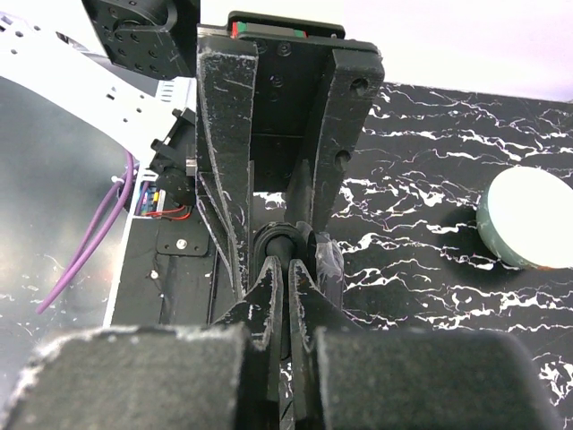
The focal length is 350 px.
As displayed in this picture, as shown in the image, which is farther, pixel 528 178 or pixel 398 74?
pixel 398 74

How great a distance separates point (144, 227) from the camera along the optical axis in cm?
49.3

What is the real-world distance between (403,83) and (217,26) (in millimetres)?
594

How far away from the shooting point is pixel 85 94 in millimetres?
355

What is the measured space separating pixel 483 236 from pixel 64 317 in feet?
1.912

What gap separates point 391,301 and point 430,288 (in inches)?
2.50

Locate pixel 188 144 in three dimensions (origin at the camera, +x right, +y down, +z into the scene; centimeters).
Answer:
(-11.1, -8.1, 38.4)

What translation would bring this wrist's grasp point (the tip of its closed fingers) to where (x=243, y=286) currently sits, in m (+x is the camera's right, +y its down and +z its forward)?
(-0.020, 0.012, 0.014)

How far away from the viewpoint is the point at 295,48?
0.138m

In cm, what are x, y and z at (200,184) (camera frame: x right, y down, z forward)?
(-5.0, -1.9, 19.7)

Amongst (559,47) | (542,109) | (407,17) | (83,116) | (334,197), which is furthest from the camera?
(542,109)

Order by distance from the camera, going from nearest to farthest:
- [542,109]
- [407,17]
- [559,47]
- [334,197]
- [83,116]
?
[334,197] < [83,116] < [407,17] < [559,47] < [542,109]

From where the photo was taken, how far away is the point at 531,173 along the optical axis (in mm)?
517

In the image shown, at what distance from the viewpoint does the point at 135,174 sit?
0.526 metres

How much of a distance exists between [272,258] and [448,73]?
26.61 inches

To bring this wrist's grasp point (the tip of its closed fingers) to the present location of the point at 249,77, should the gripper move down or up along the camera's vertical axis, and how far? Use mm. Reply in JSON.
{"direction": "up", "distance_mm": 72}

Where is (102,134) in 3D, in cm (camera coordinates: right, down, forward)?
(-29.3, -13.1, 54.4)

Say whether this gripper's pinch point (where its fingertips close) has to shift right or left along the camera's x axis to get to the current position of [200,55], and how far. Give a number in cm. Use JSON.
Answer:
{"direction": "left", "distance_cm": 3.0}

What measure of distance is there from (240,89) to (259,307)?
0.275 ft

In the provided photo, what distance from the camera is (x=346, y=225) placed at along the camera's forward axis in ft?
1.740

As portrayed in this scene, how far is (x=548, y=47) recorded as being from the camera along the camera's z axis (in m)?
0.620

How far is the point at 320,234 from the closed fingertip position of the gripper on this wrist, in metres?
0.020

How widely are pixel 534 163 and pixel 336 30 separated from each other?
0.627 m

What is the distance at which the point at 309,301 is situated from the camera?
9.6 cm

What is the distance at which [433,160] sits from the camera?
0.594 meters

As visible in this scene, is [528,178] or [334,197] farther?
[528,178]

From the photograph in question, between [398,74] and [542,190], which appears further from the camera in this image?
[398,74]
